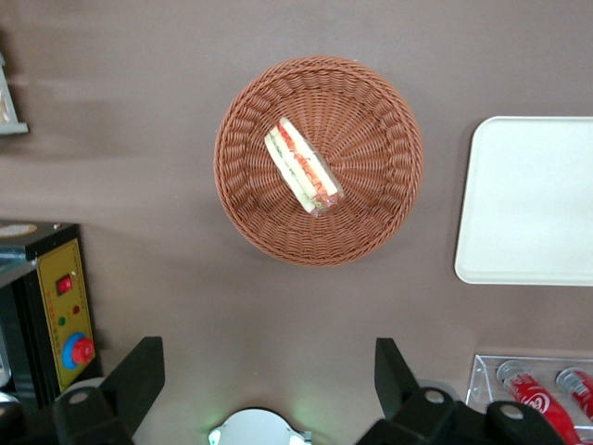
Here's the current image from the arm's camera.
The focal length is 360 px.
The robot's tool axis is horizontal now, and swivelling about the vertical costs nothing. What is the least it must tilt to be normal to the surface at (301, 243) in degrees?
about 37 deg

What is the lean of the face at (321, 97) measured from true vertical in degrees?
about 84 deg

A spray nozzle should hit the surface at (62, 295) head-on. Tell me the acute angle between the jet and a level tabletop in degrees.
about 2 deg

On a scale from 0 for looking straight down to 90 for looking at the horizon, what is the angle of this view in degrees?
about 16 deg

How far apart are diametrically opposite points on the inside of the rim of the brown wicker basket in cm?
about 27 centimetres

